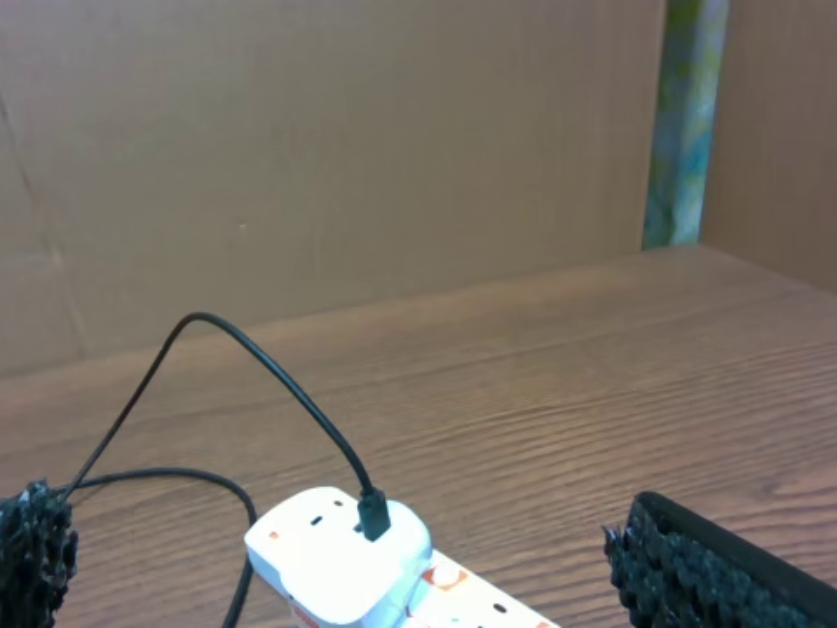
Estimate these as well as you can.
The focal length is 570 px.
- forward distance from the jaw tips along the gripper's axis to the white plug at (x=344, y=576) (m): 0.11
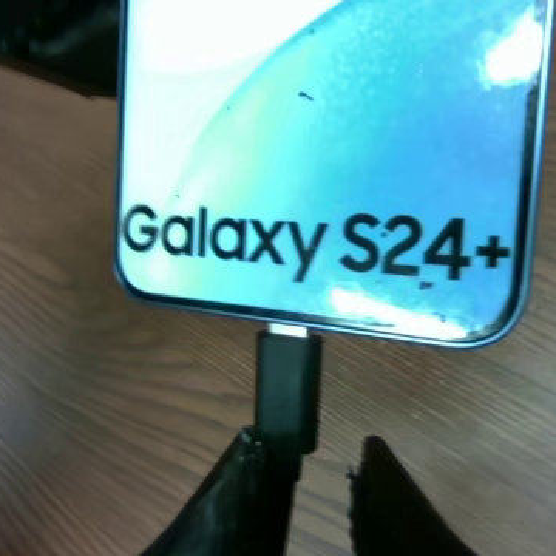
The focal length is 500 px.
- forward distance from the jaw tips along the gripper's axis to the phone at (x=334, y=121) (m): 0.01
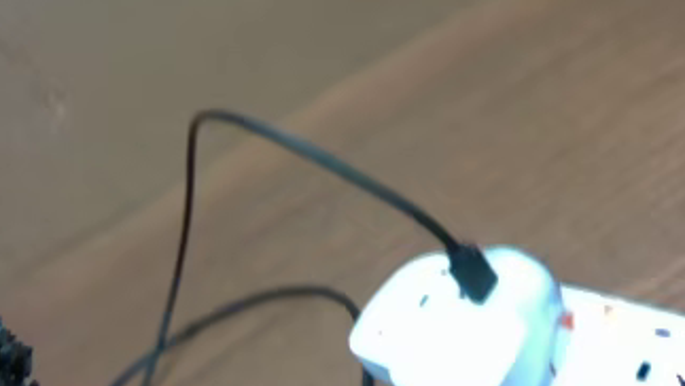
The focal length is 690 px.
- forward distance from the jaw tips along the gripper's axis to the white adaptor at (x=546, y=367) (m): 0.12
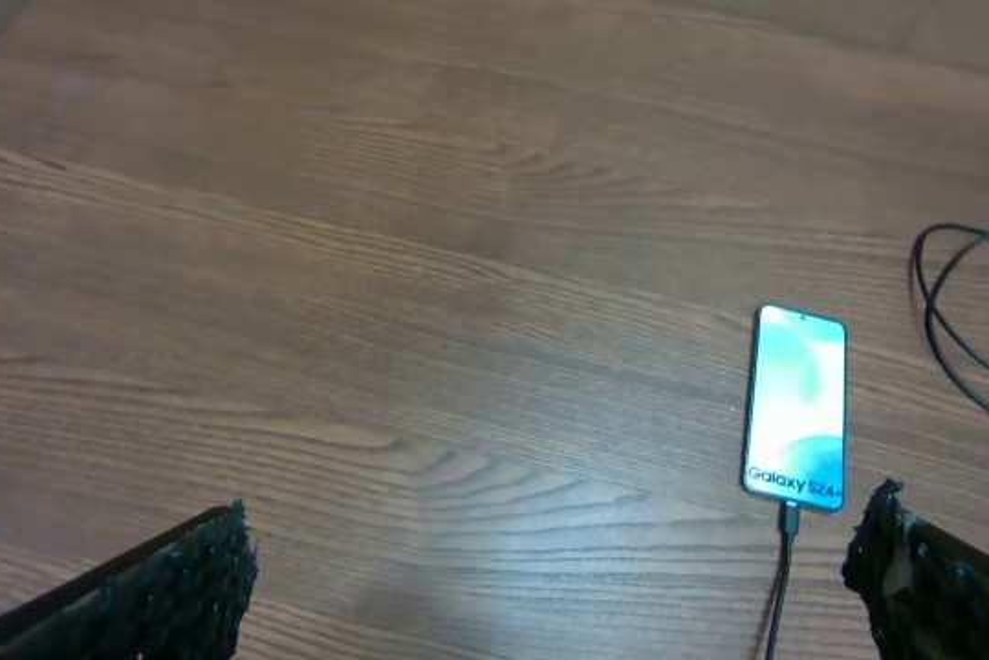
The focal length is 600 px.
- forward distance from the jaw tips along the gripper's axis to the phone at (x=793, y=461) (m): 0.29
